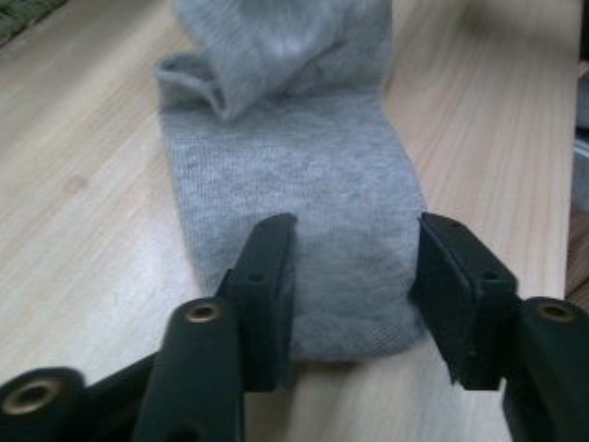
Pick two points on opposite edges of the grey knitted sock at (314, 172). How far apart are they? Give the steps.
Actual size ≈ 6.5 cm
Edge pixels: (178, 196), (405, 156)
Apparent size = sqrt((405 - 178)^2 + (196 - 156)^2) = 230 px
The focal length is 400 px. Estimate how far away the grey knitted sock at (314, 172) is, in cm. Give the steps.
Depth = focal length * actual size / apparent size = 400 * 6.5 / 230 = 11.3 cm
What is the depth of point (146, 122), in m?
0.127
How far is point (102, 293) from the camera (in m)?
0.102
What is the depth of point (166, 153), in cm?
11.9
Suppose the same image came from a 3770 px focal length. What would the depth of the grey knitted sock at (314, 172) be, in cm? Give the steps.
Depth = focal length * actual size / apparent size = 3770 * 6.5 / 230 = 106.5 cm
